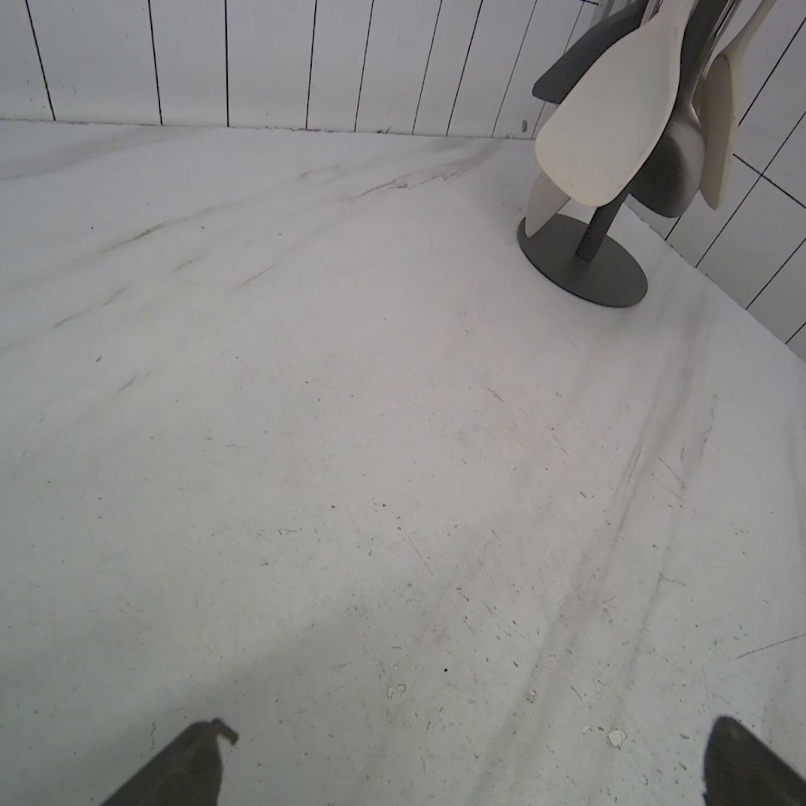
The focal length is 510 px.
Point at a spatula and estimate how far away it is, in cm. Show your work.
Pixel: (600, 136)
Edge pixels: (590, 67), (666, 124)
Span in the image = sqrt((666 - 590)^2 + (124 - 67)^2) = 95 px
Actual span: about 7.2 cm
Depth = focal length * actual span / span in the image = 510 * 7.2 / 95 = 38.7 cm
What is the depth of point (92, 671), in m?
0.182
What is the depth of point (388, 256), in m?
0.393
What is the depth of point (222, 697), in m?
0.190
